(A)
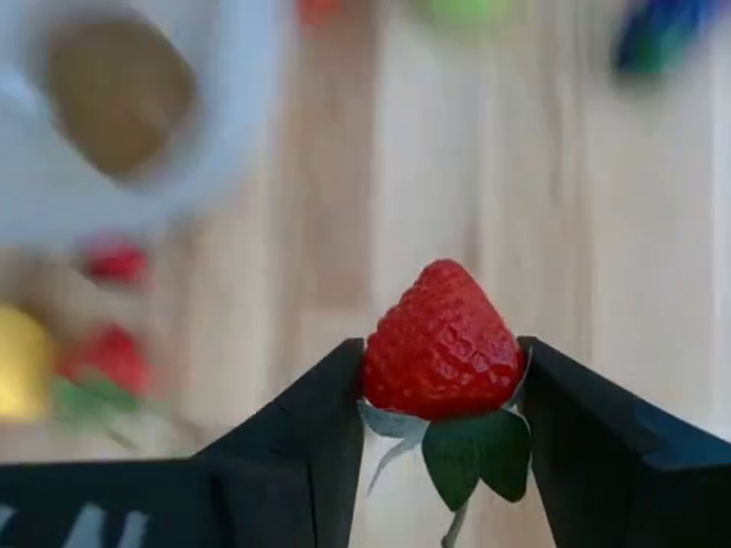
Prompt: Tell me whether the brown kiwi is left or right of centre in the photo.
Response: Left

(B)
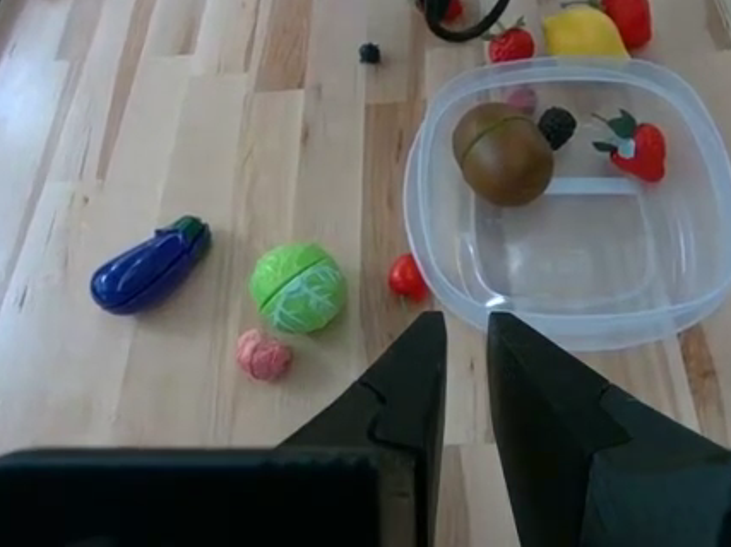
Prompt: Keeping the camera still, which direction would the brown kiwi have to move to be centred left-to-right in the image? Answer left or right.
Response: Left

